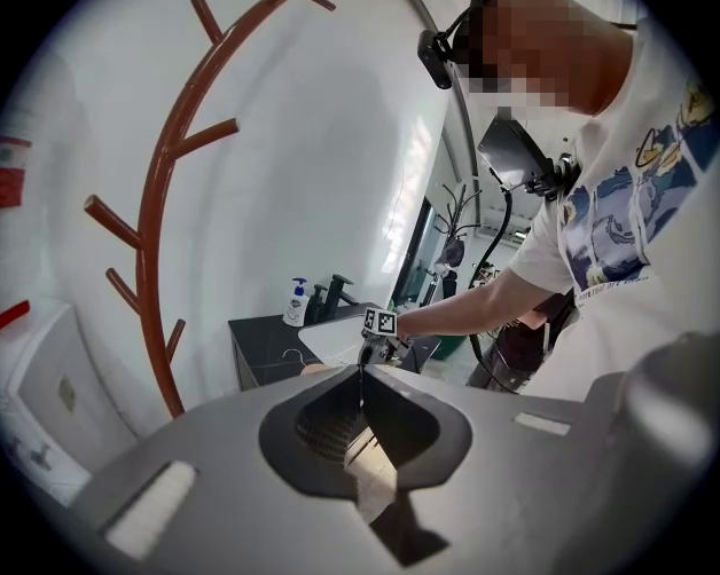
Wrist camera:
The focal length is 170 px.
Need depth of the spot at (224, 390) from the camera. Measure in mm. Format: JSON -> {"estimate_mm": 525}
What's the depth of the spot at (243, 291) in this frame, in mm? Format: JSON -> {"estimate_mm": 484}
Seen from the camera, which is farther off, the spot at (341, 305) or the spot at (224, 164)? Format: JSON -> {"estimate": "spot at (341, 305)"}
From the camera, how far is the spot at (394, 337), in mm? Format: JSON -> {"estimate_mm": 447}
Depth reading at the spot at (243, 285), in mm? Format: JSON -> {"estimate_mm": 477}
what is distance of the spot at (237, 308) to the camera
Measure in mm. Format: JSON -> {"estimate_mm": 486}
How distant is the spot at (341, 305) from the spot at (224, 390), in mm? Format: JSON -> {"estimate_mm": 653}
